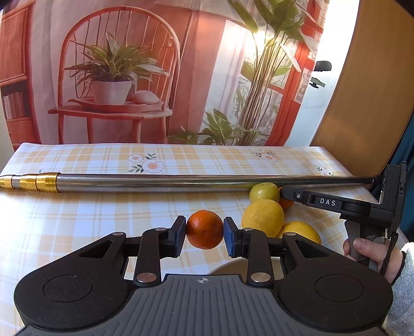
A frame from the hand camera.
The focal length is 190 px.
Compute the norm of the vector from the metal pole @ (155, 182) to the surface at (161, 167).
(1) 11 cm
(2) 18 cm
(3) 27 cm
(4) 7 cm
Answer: 4
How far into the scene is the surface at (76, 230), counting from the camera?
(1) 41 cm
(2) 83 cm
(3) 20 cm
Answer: 3
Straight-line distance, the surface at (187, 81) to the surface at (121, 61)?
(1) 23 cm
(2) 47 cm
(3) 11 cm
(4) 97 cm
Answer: 1
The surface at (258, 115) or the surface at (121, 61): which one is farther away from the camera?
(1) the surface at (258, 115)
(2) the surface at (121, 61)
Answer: 1
